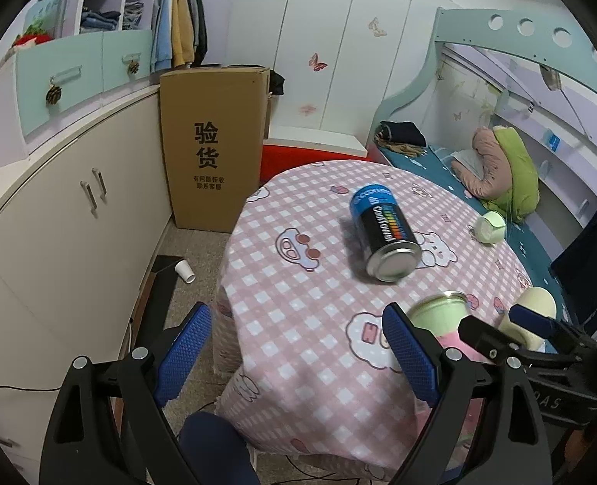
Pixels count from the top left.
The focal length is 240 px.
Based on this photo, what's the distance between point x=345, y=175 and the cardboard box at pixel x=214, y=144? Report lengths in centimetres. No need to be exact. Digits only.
72

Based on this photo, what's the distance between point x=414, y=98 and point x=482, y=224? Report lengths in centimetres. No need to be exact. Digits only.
155

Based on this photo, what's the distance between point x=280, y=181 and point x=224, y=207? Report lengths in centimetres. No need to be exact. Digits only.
84

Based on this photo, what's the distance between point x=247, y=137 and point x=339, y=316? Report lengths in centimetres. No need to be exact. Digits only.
90

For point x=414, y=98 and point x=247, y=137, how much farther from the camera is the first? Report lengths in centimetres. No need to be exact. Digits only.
47

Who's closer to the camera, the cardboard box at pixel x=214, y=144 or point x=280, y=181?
point x=280, y=181

